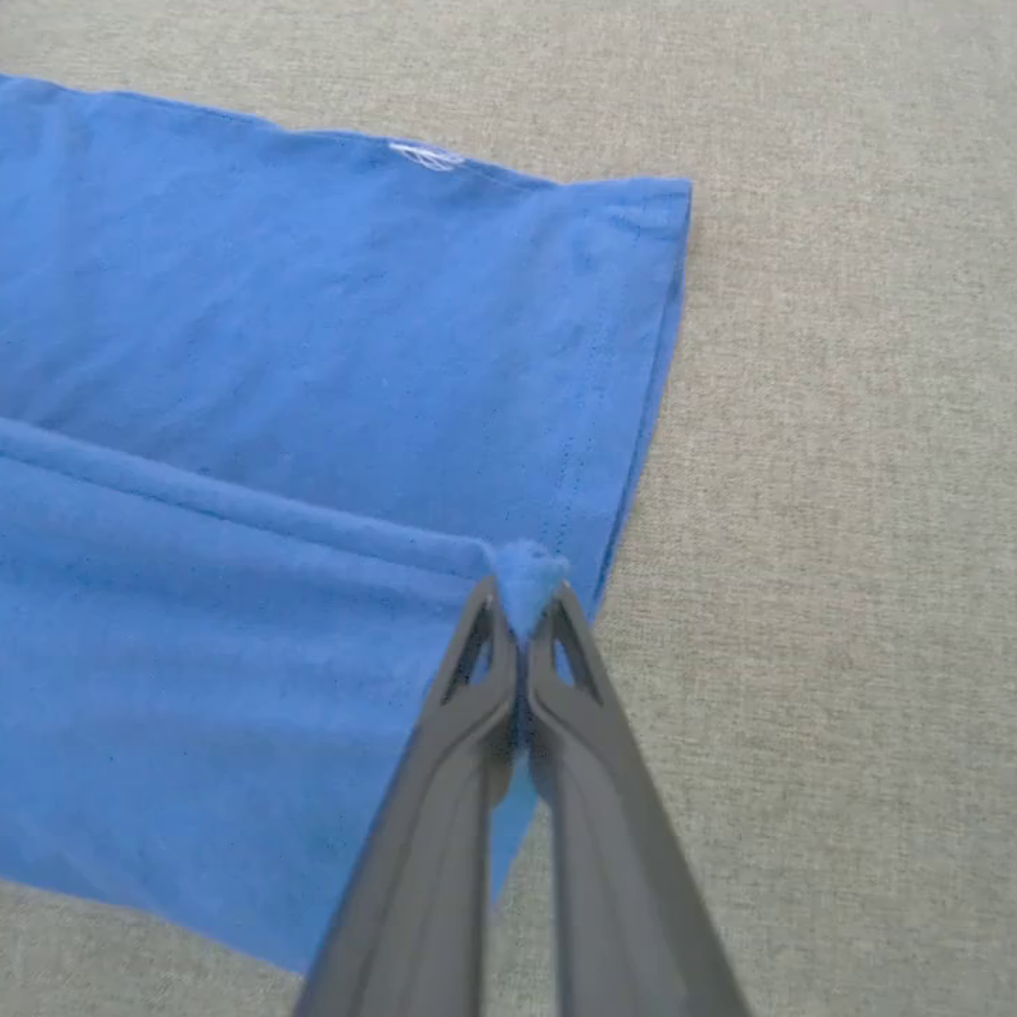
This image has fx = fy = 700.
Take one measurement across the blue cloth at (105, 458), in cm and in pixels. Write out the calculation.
Actual span ~ 24.9 cm
Edge pixels: (32, 883), (168, 102)
Span in pixels = sqrt((168 - 32)**2 + (883 - 102)**2) = 793 px
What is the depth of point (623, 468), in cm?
19.3
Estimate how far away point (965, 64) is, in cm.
26.6
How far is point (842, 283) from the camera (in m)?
0.217
